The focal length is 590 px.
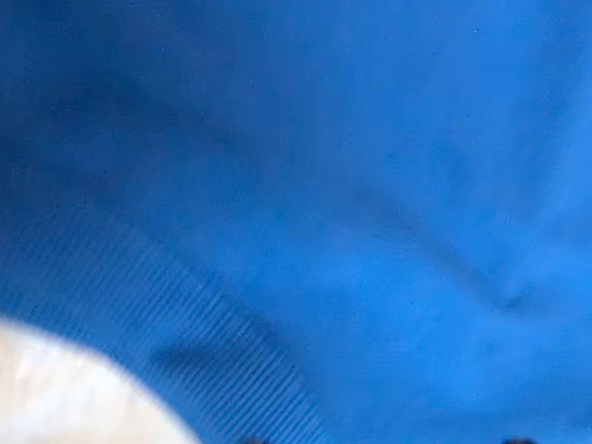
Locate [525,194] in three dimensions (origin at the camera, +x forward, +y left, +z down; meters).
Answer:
(0.178, -0.073, -0.008)

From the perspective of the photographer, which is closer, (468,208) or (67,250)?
(67,250)

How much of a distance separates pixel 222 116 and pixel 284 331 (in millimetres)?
60

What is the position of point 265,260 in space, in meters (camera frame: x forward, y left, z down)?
(0.165, 0.007, 0.009)

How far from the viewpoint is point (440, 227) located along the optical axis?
175mm

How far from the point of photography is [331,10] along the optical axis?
15.1 cm

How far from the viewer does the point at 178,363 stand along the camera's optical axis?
169mm

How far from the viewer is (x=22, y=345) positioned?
6.15 inches

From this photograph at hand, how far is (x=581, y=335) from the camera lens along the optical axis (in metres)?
0.21

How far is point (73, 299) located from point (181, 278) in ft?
0.08

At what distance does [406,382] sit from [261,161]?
0.08 meters

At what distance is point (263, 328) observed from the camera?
172mm

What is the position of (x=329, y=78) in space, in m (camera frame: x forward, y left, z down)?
(0.156, -0.010, -0.036)

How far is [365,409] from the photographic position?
0.627ft

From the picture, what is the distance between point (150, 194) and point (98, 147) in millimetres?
16

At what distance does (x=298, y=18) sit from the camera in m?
0.15

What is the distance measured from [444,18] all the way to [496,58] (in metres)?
0.02

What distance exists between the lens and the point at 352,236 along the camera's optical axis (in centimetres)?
16.6

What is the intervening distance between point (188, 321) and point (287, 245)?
3.1cm
